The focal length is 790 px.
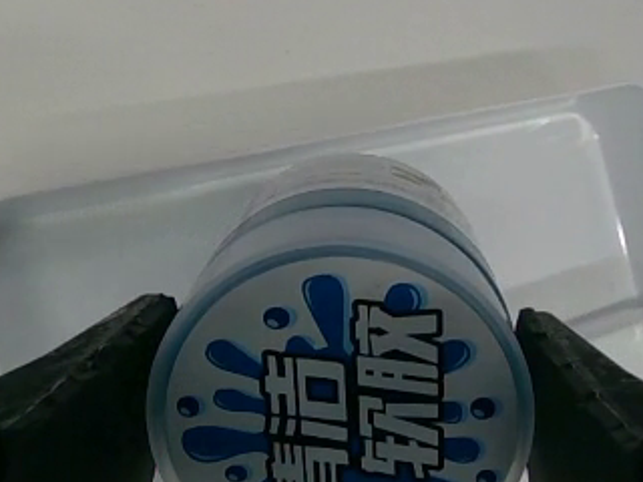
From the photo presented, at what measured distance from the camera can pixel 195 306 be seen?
11.5 centimetres

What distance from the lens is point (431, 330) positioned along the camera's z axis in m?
0.113

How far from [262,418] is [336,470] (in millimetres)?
14

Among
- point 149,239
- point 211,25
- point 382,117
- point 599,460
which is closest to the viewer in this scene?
point 599,460

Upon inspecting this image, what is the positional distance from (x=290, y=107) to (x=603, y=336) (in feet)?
0.549

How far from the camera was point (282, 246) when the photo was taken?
0.370ft

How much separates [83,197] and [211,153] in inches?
1.86

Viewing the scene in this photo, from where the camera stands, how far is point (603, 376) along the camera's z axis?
104mm

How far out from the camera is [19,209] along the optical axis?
25.6 centimetres

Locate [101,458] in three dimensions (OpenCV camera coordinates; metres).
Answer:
(-0.031, 0.030, 0.112)

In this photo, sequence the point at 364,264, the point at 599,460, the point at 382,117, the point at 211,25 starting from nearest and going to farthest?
the point at 599,460, the point at 364,264, the point at 211,25, the point at 382,117

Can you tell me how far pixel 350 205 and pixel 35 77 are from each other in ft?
0.589

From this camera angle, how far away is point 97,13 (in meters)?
0.277

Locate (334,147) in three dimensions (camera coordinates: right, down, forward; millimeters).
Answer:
(5, -36, 304)

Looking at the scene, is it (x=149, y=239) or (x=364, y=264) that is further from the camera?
(x=149, y=239)

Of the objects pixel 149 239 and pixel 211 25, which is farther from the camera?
pixel 211 25

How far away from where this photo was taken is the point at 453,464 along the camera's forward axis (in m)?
0.119

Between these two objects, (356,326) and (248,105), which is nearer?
(356,326)

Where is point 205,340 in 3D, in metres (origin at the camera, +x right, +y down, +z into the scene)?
(-0.017, 0.014, 0.116)

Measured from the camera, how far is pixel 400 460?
11.9cm

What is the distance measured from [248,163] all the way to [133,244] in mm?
50

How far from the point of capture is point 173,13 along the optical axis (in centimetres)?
28.8

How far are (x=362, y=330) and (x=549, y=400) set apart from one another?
3.0 cm
